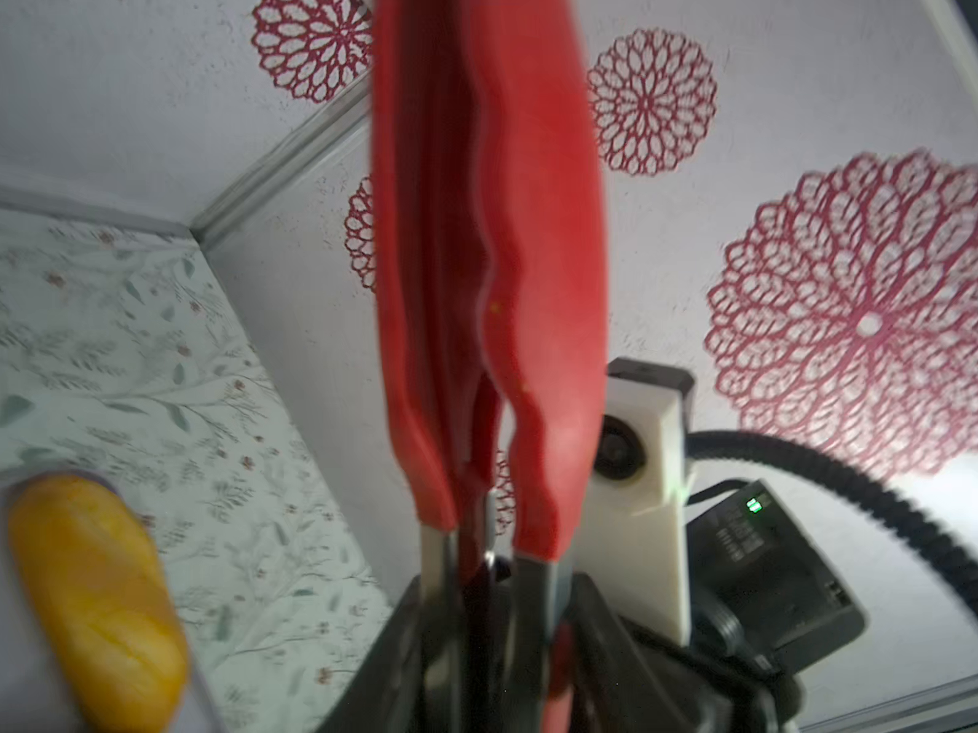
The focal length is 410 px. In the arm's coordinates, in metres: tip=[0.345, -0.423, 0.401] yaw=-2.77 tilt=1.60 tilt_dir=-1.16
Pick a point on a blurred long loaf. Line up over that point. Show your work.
Blurred long loaf: at (96, 602)
Going straight down, the gripper lands: left of the image
Gap right in the image ≈ 0.000 m
Gap up in the image ≈ 0.143 m
Image right, in the arm's axes = (cos(yaw), sin(yaw)) = (cos(-2.77), sin(-2.77)) = (-0.932, -0.363)
Image up, in the arm's axes = (-sin(yaw), cos(yaw)) = (0.363, -0.932)
Move = gap right · image right + gap up · image up = 0.000 · (-0.932, -0.363) + 0.143 · (0.363, -0.932) = (0.052, -0.133) m
New position = tip + move = (0.345, -0.423) + (0.052, -0.133) = (0.397, -0.556) m
Length of the move = √(0.052² + (-0.133)²) = 0.143 m
Lined up before moving (within 0.02 m)? 0.143 ≥ 0.02, so no
